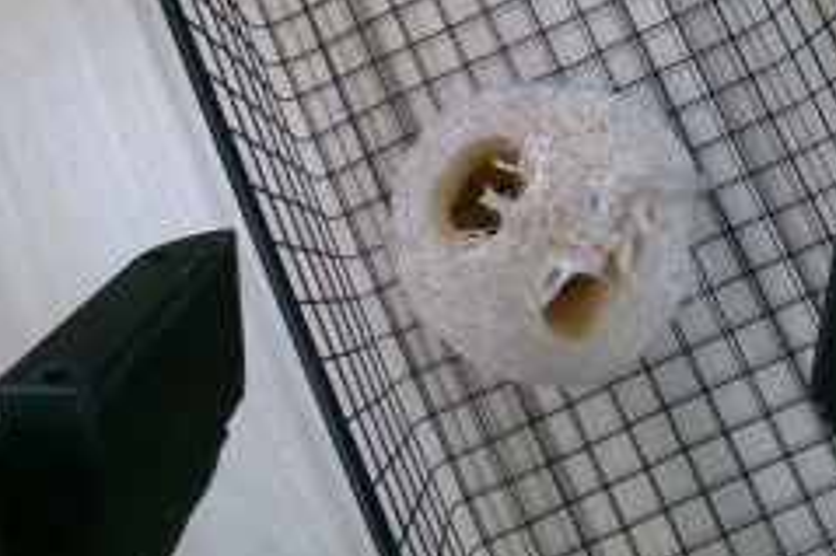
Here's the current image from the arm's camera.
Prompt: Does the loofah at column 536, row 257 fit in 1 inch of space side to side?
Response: nope

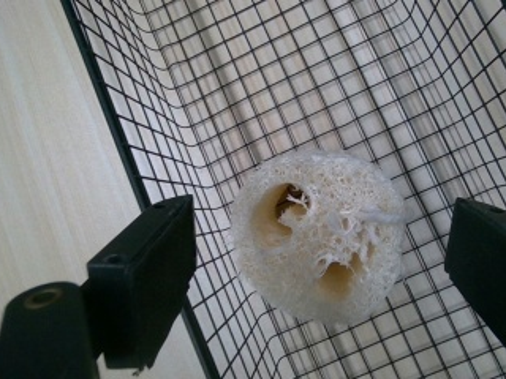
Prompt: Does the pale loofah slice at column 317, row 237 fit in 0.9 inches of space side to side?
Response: nope

